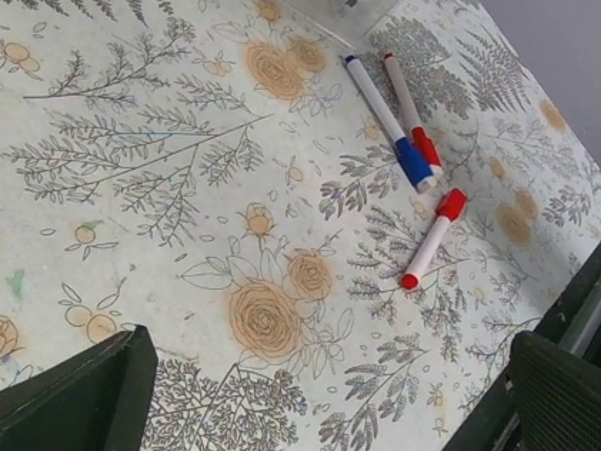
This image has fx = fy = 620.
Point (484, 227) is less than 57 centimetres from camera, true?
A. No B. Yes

B. Yes

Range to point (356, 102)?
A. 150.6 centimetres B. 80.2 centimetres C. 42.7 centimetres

C. 42.7 centimetres

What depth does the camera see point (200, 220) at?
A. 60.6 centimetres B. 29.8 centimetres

B. 29.8 centimetres

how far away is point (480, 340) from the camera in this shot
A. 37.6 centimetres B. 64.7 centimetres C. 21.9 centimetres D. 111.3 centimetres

A. 37.6 centimetres

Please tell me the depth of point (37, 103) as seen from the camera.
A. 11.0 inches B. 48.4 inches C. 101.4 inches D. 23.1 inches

A. 11.0 inches

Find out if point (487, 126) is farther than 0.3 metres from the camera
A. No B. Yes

B. Yes

